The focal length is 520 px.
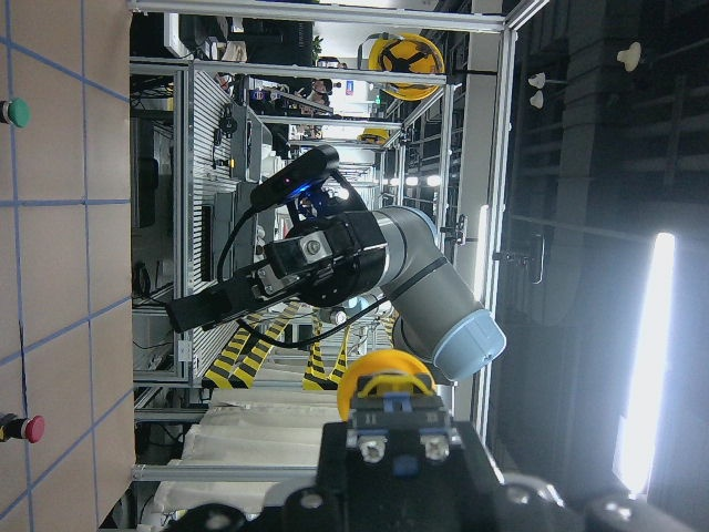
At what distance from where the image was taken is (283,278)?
40.4cm

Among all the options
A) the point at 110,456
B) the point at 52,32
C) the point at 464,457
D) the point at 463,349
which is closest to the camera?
the point at 464,457

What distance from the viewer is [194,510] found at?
0.110 metres

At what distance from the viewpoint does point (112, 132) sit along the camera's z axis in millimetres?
1110

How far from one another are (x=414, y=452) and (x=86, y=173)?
1063 mm

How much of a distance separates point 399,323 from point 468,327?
0.307ft

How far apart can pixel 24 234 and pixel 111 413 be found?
1.626 ft

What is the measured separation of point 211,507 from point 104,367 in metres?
1.143

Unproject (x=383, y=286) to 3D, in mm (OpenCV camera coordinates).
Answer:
(21, 21, 525)

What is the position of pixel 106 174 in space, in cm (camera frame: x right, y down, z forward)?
(-54.1, -19.2, 109.2)

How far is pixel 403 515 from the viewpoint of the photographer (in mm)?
121

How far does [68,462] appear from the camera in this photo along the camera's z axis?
0.974 metres

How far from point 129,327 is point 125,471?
0.344 metres

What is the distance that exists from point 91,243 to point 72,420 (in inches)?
13.58

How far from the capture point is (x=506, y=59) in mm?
1242

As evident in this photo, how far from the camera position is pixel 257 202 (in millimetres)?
483

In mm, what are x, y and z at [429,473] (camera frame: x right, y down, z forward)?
(17, 54, 134)

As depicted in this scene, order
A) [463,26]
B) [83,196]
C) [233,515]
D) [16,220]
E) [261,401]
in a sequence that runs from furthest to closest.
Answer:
[261,401] > [463,26] > [83,196] > [16,220] > [233,515]

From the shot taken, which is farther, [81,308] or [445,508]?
[81,308]

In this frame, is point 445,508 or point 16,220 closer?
point 445,508

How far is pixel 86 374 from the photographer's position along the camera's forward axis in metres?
1.039

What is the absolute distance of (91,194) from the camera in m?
1.031

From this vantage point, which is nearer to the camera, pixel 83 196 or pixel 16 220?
pixel 16 220
